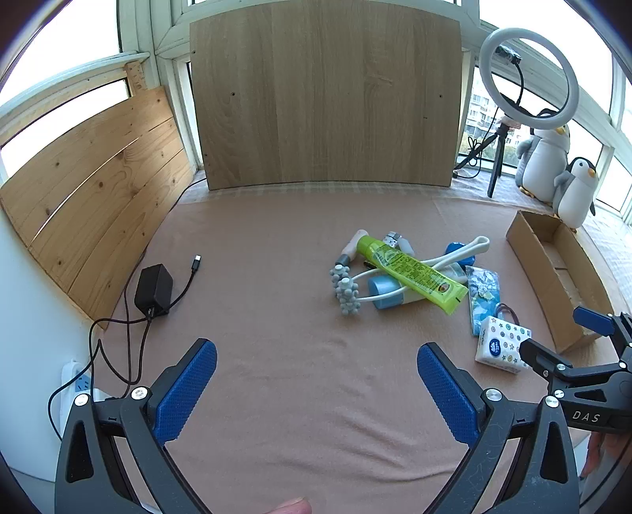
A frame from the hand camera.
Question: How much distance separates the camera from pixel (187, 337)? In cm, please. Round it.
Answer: 27

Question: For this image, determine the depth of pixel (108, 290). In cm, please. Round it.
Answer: 28

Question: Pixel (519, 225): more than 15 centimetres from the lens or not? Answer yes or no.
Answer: Yes.

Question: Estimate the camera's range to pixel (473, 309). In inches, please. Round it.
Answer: 11

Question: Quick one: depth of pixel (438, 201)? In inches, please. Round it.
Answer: 17

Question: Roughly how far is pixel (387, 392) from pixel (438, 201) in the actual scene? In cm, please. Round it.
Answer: 39

